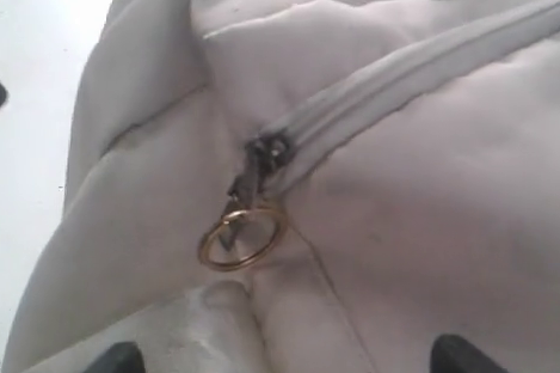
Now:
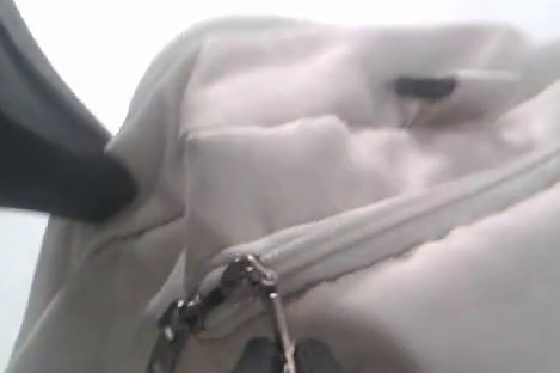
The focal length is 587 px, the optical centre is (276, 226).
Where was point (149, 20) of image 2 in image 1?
out of view
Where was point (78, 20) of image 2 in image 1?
out of view
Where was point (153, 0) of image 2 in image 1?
out of view
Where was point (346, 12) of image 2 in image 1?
out of view
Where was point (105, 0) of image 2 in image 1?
out of view
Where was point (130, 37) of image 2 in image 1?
out of view
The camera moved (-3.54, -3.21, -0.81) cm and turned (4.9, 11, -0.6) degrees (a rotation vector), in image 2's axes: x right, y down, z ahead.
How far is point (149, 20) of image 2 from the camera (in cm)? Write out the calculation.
Same point in image 1: out of view, so can't triangulate
Depth by eye ≈ 57.2 cm
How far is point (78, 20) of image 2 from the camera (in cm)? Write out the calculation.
Same point in image 1: out of view, so can't triangulate
Depth by eye ≈ 55.4 cm
